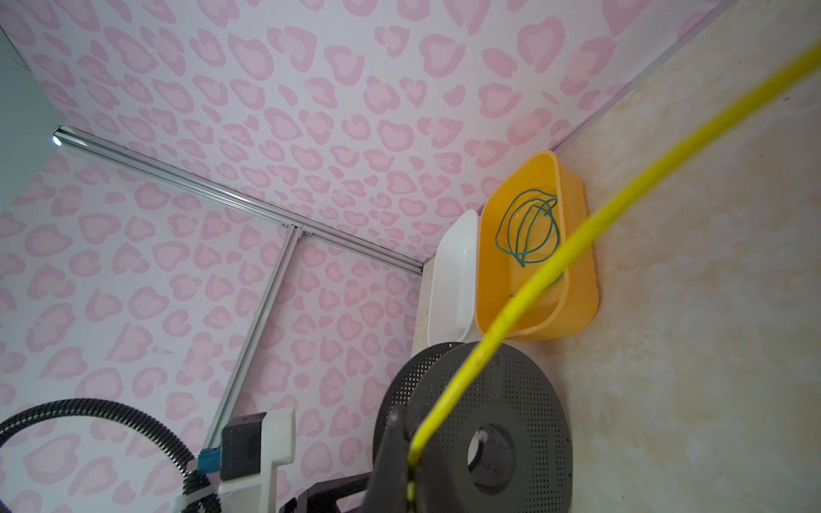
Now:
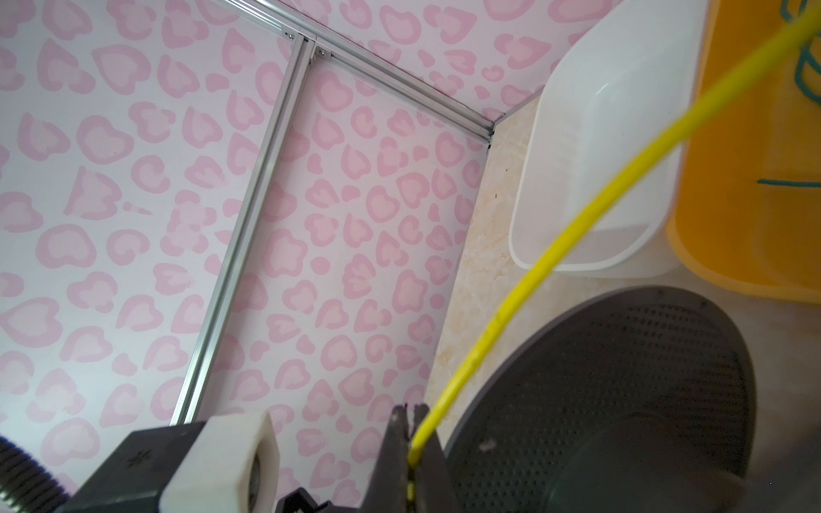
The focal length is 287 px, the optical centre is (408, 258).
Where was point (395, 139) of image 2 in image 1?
[356, 280]
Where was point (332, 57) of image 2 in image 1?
[313, 234]
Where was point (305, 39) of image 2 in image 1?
[296, 226]
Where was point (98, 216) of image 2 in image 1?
[130, 359]
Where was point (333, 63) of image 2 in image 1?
[313, 238]
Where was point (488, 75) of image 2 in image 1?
[412, 239]
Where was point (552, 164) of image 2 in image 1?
[447, 291]
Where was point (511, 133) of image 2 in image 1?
[429, 271]
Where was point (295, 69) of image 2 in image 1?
[288, 244]
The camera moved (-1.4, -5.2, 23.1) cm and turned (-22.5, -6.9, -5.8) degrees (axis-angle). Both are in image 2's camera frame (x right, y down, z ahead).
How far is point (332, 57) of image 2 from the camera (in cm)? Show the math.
Same point in image 1: (313, 234)
Lens distortion: small, but non-square pixels can throw off triangulation
Depth ≈ 54.8 cm
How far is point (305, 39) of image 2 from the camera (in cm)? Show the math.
Same point in image 1: (296, 226)
Lens distortion: small, but non-square pixels can throw off triangulation
Depth ≈ 52.0 cm
